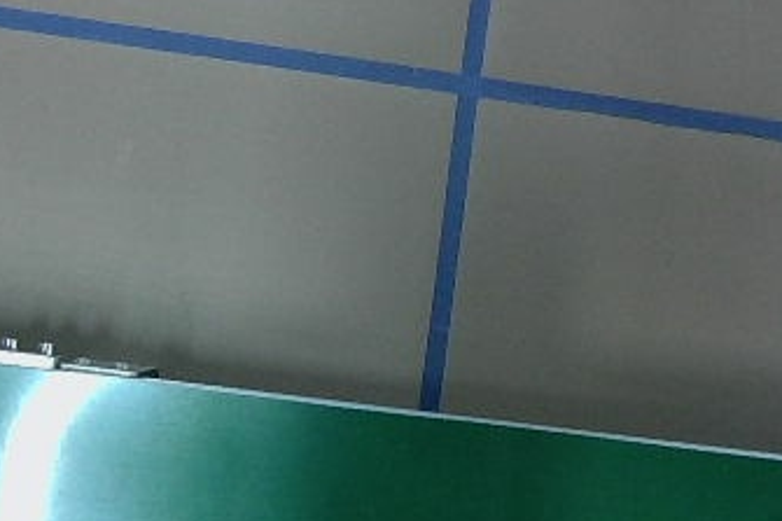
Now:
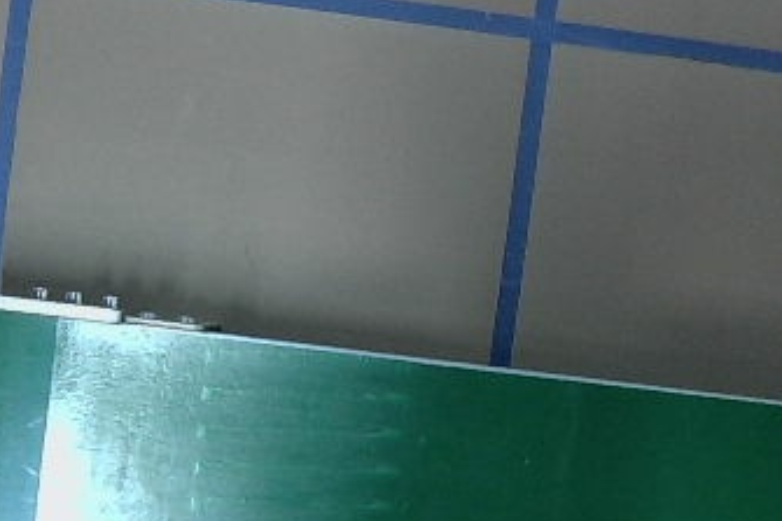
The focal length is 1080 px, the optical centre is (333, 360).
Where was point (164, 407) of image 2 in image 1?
[99, 451]
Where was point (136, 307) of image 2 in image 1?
[72, 352]
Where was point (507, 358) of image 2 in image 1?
[436, 403]
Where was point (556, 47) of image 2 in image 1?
[482, 102]
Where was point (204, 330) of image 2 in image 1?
[138, 376]
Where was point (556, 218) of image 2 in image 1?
[483, 266]
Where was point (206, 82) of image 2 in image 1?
[143, 132]
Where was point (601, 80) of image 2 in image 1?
[525, 134]
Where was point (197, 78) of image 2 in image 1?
[134, 127]
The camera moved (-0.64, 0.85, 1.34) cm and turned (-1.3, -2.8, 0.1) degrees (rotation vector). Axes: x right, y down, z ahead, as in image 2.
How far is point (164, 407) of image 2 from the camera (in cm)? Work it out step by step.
Same point in image 1: (99, 451)
Lens distortion: small
With the camera's turn undone = (99, 451) rotated by (1.3, 2.8, -0.1) degrees = (154, 426)
Parallax in y = 426 - 407 = 19 px
Pixels from centre = 426 - 360 = 66 px
Depth = (focal length * move down - pixels from centre * move ahead) / parallax = (1080 * 0.85 - 66 * 1.34) / 19 = (918 - 88.44) / 19 = 829.56 / 19 = 43.7 cm
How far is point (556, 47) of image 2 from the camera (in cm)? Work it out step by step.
Same point in image 1: (482, 102)
Lens distortion: small
With the camera's turn undone = (482, 102) rotated by (1.3, 2.8, -0.1) degrees = (537, 73)
Parallax in y = 73 - 47 = 26 px
Pixels from centre = 73 - 360 = -287 px
Depth = (focal length * move down - pixels from centre * move ahead) / parallax = (1080 * 0.85 - (-287) * 1.34) / 26 = (918 - (-384.58)) / 26 = 1302.58 / 26 = 50.1 cm
